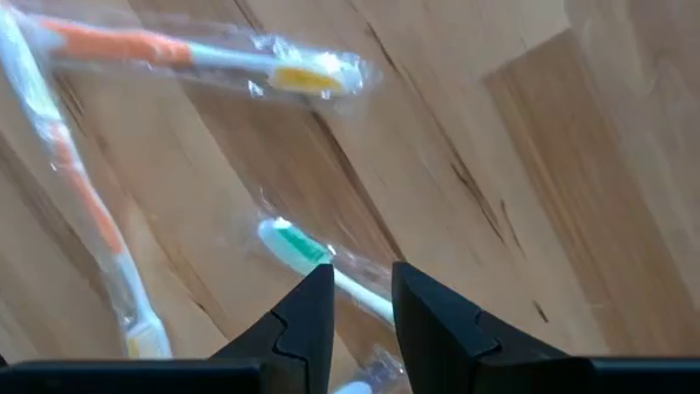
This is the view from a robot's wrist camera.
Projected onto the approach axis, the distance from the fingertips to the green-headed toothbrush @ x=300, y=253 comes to 4.1cm.
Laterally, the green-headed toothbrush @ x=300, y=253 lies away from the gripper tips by 2.3cm to the left.
